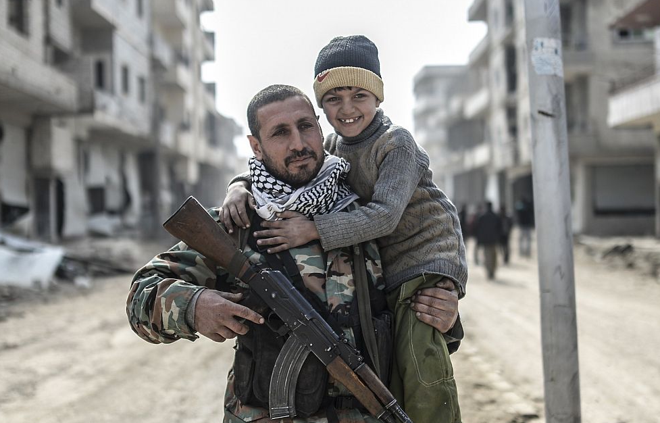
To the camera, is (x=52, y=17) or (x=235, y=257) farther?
(x=52, y=17)

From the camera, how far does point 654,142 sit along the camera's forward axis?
2819 cm

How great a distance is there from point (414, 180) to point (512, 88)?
117 feet

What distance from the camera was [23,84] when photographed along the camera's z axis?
580 inches

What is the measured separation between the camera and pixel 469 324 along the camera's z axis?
9569 mm

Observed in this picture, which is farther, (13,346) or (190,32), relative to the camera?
(190,32)

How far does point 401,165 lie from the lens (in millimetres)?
2061

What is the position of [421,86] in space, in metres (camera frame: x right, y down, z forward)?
(8.96, -12.31, 66.04)

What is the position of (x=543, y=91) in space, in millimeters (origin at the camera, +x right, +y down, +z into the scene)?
(951, -533, 2997)

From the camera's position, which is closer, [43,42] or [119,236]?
[43,42]

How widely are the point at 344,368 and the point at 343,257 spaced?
0.34 metres

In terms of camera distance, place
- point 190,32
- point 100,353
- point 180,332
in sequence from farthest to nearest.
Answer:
point 190,32 → point 100,353 → point 180,332

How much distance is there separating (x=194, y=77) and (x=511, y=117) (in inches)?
684

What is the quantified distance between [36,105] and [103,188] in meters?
7.75

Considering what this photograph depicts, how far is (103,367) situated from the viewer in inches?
279

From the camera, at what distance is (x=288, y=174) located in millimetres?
1996

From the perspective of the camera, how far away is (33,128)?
18.4 metres

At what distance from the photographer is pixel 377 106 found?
224cm

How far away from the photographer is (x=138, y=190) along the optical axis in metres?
29.1

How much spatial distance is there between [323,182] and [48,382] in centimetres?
553

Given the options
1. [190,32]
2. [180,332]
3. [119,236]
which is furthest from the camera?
[190,32]

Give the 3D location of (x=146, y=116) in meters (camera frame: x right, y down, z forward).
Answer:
(-7.35, -3.80, 26.76)

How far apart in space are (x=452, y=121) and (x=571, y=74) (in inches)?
918
